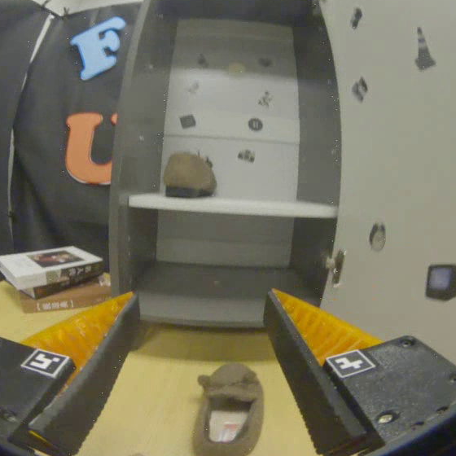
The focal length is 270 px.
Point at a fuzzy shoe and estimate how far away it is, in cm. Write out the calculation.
Location: (187, 170)
Opposite edges: (163, 175), (213, 175)
Apparent span = 213 - 163 = 50 px
Real span: about 8.8 cm
Distance from the camera = focal length * real span / apparent span = 270 * 8.8 / 50 = 47.5 cm
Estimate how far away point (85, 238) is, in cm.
87.0
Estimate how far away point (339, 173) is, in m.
0.39
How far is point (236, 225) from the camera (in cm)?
65.7
